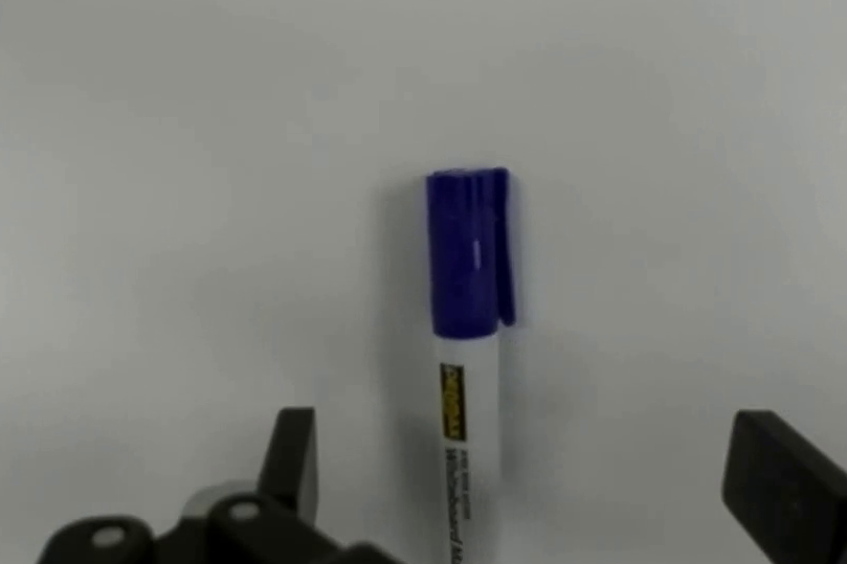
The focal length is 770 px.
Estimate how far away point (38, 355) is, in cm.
20.5
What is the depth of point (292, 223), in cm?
18.7
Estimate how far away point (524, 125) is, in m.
0.17
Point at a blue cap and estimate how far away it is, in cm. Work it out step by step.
Pixel: (465, 193)
Endpoints: (467, 171), (474, 337)
Size in pixels = sqrt((474 - 467)^2 + (337 - 171)^2) = 166 px
Actual size ≈ 3.8 cm
Distance = focal length * actual size / size in pixels = 770 * 3.8 / 166 = 17.6 cm
